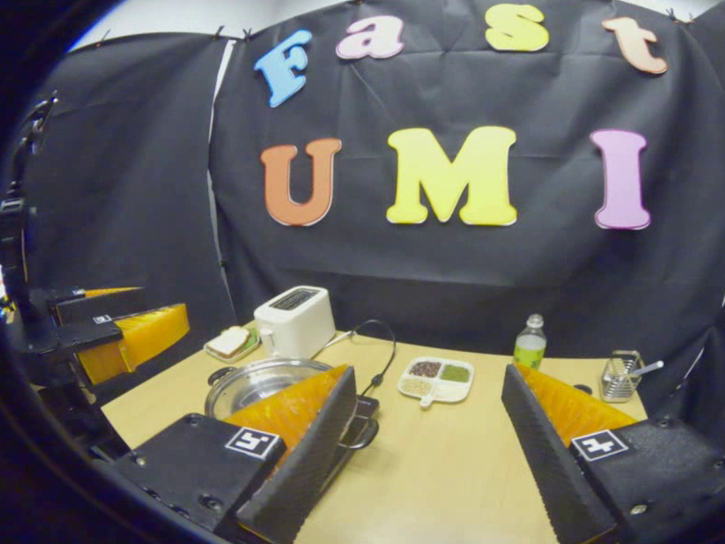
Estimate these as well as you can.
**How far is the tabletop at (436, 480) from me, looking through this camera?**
36.4 centimeters

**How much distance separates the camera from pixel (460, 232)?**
76.6 centimeters

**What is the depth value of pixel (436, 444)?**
44.8 centimeters

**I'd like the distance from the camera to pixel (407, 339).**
90.8 centimeters

